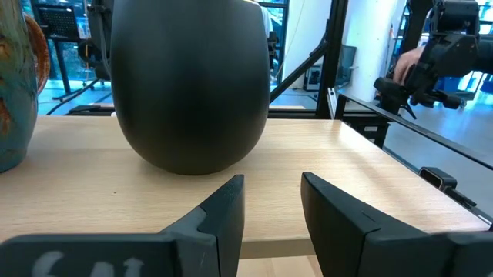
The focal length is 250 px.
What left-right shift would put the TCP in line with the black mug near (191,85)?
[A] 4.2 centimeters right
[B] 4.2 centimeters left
[B]
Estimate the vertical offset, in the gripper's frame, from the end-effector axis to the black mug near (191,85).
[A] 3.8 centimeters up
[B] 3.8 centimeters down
[A]
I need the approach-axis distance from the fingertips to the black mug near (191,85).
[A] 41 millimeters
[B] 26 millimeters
[A]
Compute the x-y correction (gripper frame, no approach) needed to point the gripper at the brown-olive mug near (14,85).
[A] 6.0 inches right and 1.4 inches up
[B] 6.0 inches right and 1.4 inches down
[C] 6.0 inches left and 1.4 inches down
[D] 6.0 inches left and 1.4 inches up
[D]
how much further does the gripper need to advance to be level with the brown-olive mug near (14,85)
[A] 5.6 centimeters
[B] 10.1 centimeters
[A]
